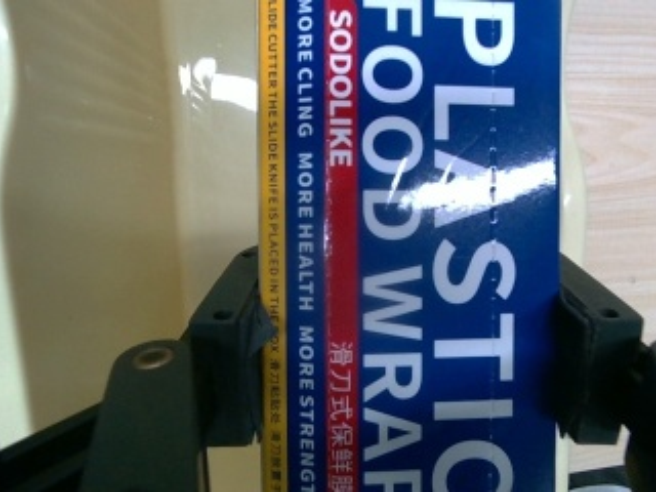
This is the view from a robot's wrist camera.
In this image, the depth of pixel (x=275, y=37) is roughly 7.8 cm.
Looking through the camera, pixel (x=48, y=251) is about 13.9 cm away.
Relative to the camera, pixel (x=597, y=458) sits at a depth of 33.3 cm.
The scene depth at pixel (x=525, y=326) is 7.9 cm.
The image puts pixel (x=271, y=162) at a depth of 7.9 cm.
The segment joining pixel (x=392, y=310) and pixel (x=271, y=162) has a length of 3.4 cm.
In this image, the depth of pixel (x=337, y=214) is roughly 7.9 cm.
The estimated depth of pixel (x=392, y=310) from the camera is 7.9 cm.
